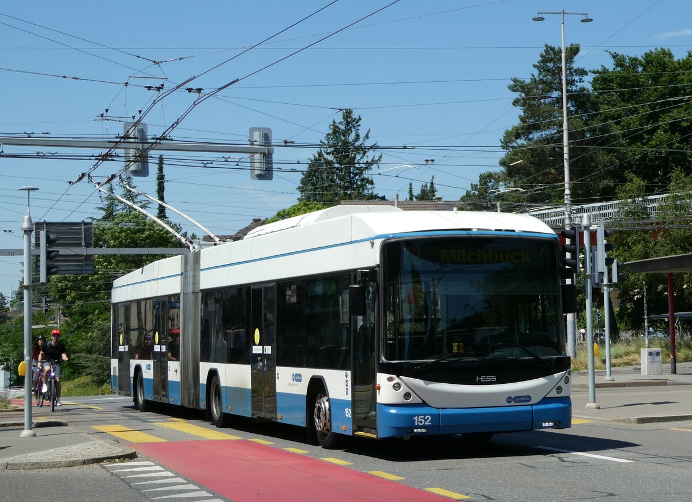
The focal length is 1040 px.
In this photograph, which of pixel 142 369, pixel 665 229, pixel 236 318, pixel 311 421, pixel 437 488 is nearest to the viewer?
pixel 437 488

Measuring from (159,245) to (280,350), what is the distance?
65500 mm

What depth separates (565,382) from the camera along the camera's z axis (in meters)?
12.5

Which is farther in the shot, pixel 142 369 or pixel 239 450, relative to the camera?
pixel 142 369

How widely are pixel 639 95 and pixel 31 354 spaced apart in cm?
5889

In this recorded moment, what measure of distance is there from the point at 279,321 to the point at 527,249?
4146mm

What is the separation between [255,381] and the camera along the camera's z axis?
15883 mm

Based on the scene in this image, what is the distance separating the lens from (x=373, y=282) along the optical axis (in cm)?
1191

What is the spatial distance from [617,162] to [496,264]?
58049mm

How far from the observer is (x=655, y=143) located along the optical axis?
2594 inches

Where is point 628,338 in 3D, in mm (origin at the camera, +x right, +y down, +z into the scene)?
(11054, 3425, 40781)

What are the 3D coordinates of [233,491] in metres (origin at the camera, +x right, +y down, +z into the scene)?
(-1.06, 2.27, 9.82)

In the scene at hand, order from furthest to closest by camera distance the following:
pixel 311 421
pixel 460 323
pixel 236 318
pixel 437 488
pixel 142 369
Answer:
1. pixel 142 369
2. pixel 236 318
3. pixel 311 421
4. pixel 460 323
5. pixel 437 488

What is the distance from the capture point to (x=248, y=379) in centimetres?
1617

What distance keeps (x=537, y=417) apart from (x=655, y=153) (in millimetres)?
57029

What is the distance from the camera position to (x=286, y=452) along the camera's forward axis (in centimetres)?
1338

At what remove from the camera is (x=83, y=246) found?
35.6 meters

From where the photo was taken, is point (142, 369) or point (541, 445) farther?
point (142, 369)

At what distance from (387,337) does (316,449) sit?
2705 mm

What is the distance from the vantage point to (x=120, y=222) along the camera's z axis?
79375 mm

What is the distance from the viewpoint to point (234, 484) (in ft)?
33.7

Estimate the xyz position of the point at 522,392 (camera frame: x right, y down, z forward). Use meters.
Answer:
(2.04, 1.64, 12.10)

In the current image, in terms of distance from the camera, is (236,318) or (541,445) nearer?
(541,445)
